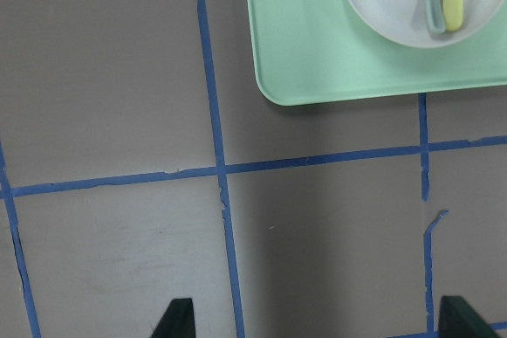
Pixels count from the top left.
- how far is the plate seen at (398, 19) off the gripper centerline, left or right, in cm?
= right 10.4
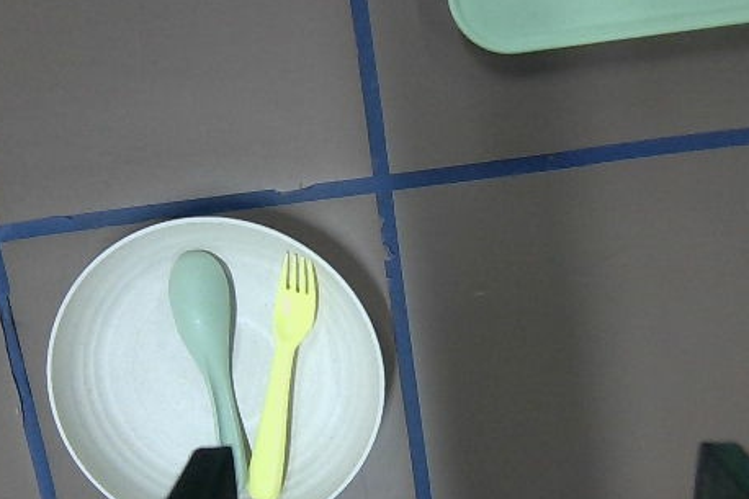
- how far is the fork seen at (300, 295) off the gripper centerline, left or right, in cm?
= left 8.2
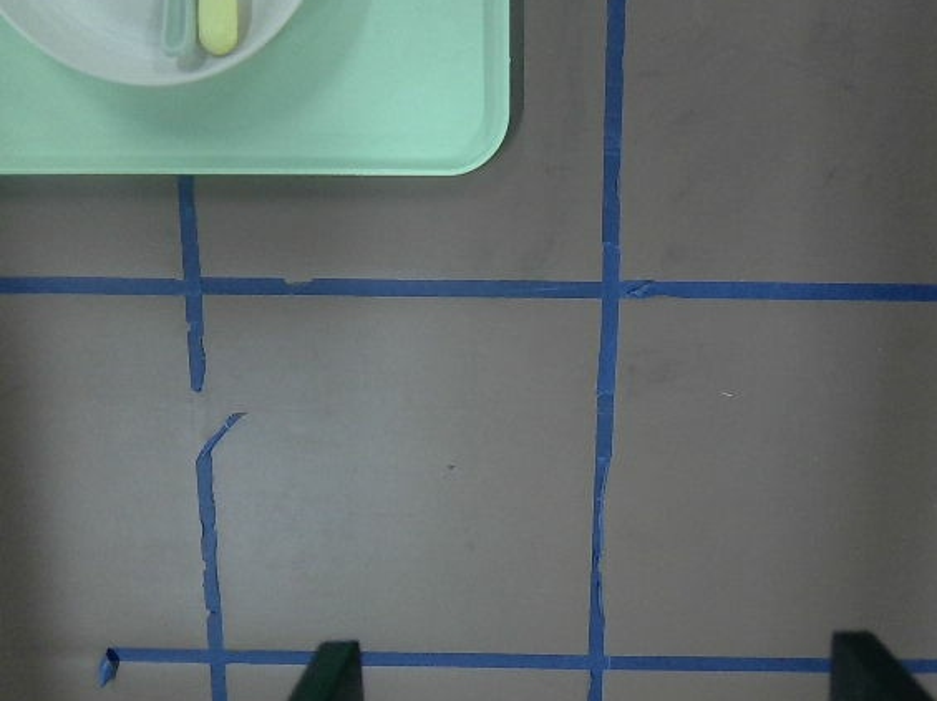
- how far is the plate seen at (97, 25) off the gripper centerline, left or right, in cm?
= left 25.4
